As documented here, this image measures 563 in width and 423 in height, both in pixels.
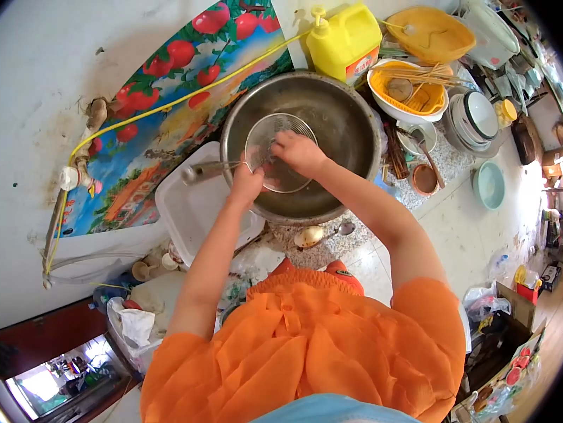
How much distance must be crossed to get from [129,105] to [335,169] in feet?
1.440

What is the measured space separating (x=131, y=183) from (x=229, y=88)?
430mm

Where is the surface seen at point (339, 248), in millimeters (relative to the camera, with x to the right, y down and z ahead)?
(172, 107, 614)

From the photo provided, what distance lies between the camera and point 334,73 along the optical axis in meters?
0.488

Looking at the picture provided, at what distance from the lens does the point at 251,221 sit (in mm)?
628

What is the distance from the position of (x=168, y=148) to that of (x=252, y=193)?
14.50 inches

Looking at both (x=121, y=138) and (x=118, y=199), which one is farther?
(x=118, y=199)

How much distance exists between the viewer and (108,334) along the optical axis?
6.299 feet

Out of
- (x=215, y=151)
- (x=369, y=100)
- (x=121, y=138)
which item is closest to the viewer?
(x=121, y=138)

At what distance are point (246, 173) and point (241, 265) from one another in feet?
3.302

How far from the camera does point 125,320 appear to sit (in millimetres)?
956

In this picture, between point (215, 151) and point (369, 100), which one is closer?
point (369, 100)

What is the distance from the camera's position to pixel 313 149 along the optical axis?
403mm

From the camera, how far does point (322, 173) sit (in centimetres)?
40.0

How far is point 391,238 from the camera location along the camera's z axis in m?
0.309

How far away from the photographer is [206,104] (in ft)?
1.611

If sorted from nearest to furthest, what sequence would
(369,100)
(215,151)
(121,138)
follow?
(121,138) → (369,100) → (215,151)

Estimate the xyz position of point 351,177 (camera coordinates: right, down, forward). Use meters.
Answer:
(0.124, -0.061, 0.364)

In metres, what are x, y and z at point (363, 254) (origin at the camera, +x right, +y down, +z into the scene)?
(0.509, 0.261, 1.255)

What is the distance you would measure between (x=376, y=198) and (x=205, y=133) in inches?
21.10

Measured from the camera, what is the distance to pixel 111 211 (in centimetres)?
62.0

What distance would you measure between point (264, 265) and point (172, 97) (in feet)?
3.908

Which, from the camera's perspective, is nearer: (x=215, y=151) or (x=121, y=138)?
(x=121, y=138)
